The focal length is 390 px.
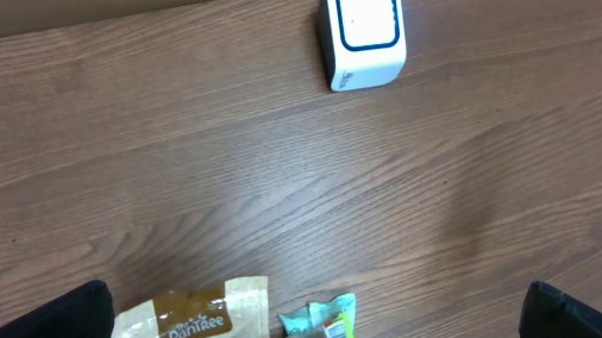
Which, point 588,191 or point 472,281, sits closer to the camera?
point 472,281

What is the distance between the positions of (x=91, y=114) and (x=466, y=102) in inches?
18.69

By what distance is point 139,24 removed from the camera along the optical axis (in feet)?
1.565

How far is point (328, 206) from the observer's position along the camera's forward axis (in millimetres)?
464

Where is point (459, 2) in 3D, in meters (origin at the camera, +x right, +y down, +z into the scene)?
(0.232, -0.243, 0.554)

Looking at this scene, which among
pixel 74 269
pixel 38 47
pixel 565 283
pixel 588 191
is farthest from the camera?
pixel 588 191

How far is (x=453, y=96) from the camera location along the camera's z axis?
52.0cm

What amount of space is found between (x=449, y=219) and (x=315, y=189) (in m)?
0.175

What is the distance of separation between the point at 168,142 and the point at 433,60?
14.40 inches

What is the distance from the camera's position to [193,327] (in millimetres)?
381

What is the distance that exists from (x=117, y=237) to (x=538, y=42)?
628 mm

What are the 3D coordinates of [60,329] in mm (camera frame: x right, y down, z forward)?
(-49, 32, 79)

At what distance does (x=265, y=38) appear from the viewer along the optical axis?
1.631 feet

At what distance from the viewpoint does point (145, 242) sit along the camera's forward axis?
42.6 cm

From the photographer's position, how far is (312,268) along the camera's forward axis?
0.447 metres

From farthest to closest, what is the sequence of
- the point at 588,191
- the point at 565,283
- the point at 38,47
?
the point at 588,191
the point at 565,283
the point at 38,47

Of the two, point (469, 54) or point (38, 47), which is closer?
point (38, 47)

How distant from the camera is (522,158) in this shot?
20.34 inches

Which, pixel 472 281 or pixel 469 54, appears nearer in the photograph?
pixel 472 281

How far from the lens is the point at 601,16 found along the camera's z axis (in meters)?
0.590

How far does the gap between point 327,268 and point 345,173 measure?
0.380ft

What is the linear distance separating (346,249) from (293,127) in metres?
0.160

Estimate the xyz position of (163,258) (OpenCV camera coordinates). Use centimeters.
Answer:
(-15.0, 9.8, 42.5)
